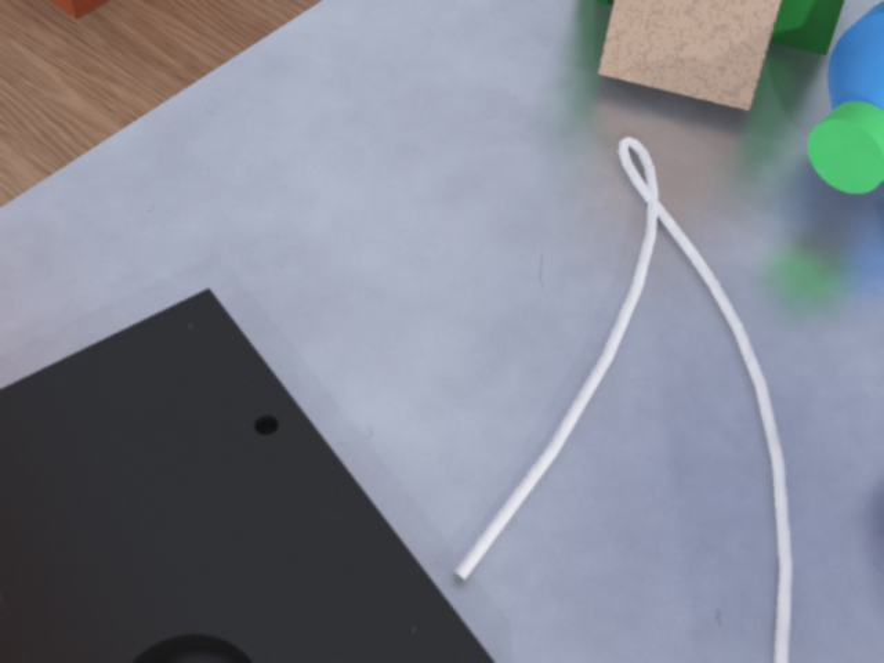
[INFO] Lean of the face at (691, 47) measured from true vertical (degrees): 24
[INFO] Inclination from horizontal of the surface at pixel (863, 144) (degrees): 90
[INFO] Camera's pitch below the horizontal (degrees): 52
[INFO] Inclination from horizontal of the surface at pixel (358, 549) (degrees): 0
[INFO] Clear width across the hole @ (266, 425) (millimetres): 8
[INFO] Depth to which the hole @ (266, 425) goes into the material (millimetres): 5
